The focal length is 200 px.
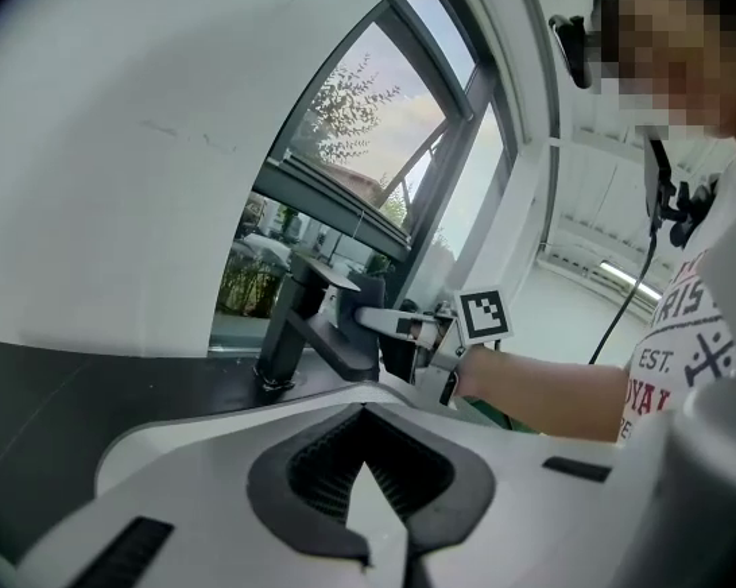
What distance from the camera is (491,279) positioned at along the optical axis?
4.877ft

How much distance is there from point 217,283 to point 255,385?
14.7 cm

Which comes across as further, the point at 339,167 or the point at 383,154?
the point at 383,154

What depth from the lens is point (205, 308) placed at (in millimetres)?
234

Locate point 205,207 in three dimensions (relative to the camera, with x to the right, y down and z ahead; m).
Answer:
(-0.189, -0.104, 0.191)

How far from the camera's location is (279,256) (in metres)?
0.68

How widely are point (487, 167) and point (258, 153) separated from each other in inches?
74.85

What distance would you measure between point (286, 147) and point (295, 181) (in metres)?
0.09

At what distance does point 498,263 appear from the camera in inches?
57.90

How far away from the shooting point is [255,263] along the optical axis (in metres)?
0.64

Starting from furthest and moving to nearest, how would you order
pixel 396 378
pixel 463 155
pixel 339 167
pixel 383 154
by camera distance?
1. pixel 463 155
2. pixel 383 154
3. pixel 339 167
4. pixel 396 378

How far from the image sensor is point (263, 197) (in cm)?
53.6

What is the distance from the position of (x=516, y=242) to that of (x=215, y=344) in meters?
2.06

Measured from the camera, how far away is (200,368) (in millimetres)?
212

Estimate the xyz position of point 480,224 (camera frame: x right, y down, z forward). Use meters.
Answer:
(1.062, -0.662, 1.755)

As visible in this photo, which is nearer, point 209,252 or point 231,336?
point 209,252

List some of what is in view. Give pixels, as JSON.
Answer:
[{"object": "faucet", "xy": [297, 329]}]

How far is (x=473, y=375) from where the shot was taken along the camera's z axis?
0.22 metres
